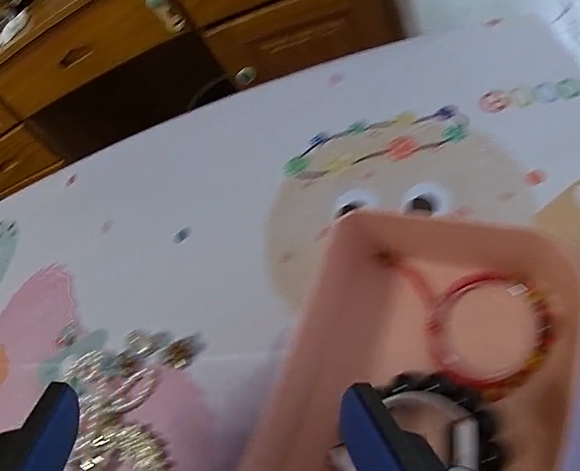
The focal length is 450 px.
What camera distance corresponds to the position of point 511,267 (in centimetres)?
20.7

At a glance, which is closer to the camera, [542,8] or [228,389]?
[228,389]

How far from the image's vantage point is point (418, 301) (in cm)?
22.9

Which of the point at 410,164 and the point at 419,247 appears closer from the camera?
the point at 419,247

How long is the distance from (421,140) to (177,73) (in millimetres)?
1096

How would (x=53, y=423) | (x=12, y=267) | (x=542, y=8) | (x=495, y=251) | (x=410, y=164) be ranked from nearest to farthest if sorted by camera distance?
(x=53, y=423), (x=495, y=251), (x=410, y=164), (x=542, y=8), (x=12, y=267)

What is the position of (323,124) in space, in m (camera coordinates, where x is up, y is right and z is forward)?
(0.085, 0.027, 0.332)

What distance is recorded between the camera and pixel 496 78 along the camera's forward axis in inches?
11.57

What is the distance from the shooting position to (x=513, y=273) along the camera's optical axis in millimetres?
210

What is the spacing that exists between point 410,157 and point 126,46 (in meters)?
0.70

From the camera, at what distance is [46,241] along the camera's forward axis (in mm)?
398

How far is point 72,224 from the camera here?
39.3 centimetres

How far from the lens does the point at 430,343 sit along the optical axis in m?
0.21

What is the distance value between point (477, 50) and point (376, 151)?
5.28 inches

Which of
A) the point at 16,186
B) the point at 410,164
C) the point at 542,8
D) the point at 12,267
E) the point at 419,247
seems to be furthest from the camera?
the point at 16,186

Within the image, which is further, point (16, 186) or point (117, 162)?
point (16, 186)

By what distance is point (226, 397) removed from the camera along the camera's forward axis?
242 millimetres

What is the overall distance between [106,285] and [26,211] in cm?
21.1

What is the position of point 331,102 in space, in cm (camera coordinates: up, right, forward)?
(10.6, 3.5, 34.2)

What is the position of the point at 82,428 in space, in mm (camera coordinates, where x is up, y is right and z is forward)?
(-135, -142, 263)

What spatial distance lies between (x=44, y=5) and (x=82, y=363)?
0.89 meters

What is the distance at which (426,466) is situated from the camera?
0.08m

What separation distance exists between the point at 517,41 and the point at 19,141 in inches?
42.40
